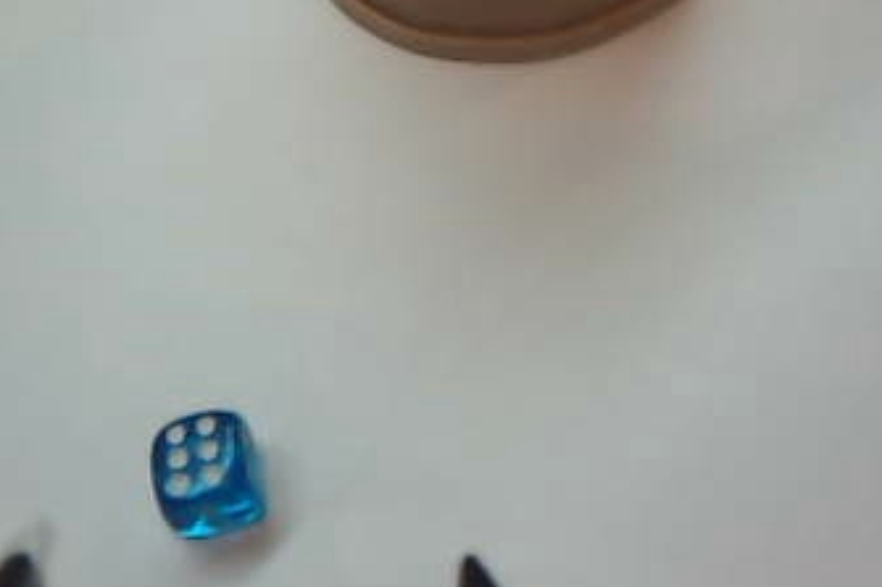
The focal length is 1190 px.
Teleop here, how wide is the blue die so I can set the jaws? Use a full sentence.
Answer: In reality, the blue die is 1.3 cm wide.
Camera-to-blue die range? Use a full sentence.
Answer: The camera is separated from the blue die by 14.4 cm.
